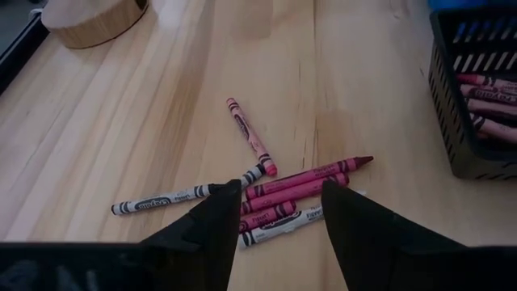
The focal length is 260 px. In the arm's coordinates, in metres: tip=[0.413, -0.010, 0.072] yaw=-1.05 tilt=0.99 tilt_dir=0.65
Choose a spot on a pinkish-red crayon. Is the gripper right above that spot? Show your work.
Pinkish-red crayon: pixel (349, 165)
Going straight down, the gripper lands at: (298, 242)
Gap right in the image: about 0.039 m
Gap up in the image: about 0.047 m
Image right, in the arm's axes = (cos(yaw), sin(yaw)) = (cos(-1.05), sin(-1.05)) = (0.498, -0.867)
Image up, in the arm's axes = (-sin(yaw), cos(yaw)) = (0.867, 0.498)
Move = gap right * image right + gap up * image up = 0.039 * (0.498, -0.867) + 0.047 * (0.867, 0.498) = (0.060, -0.010) m
New position = tip + move = (0.413, -0.010) + (0.060, -0.010) = (0.473, -0.020) m
Distance to move = sqrt(0.060^2 + (-0.010)^2) = 0.061 m
Lined up (within 0.02 m)? 0.061 >= 0.02, so no
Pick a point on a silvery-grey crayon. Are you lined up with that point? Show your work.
Silvery-grey crayon: pixel (124, 207)
Going straight down, the gripper lands at: (298, 242)
Gap right in the image: about -0.128 m
Gap up in the image: about 0.031 m
Image right, in the arm's axes = (cos(yaw), sin(yaw)) = (cos(-1.05), sin(-1.05)) = (0.498, -0.867)
Image up, in the arm's axes = (-sin(yaw), cos(yaw)) = (0.867, 0.498)
Move = gap right * image right + gap up * image up = -0.128 * (0.498, -0.867) + 0.031 * (0.867, 0.498) = (-0.037, 0.126) m
New position = tip + move = (0.413, -0.010) + (-0.037, 0.126) = (0.376, 0.116) m
Distance to move = sqrt((-0.037)^2 + 0.126^2) = 0.131 m
Lined up (within 0.02 m)? 0.131 >= 0.02, so no
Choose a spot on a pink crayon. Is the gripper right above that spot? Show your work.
Pink crayon: pixel (252, 137)
Going straight down, the gripper lands at: (298, 242)
Gap right in the image: about -0.029 m
Gap up in the image: about 0.080 m
Image right, in the arm's axes = (cos(yaw), sin(yaw)) = (cos(-1.05), sin(-1.05)) = (0.498, -0.867)
Image up, in the arm's axes = (-sin(yaw), cos(yaw)) = (0.867, 0.498)
Move = gap right * image right + gap up * image up = -0.029 * (0.498, -0.867) + 0.080 * (0.867, 0.498) = (0.055, 0.065) m
New position = tip + move = (0.413, -0.010) + (0.055, 0.065) = (0.468, 0.055) m
Distance to move = sqrt(0.055^2 + 0.065^2) = 0.085 m
Lined up (within 0.02 m)? 0.085 >= 0.02, so no
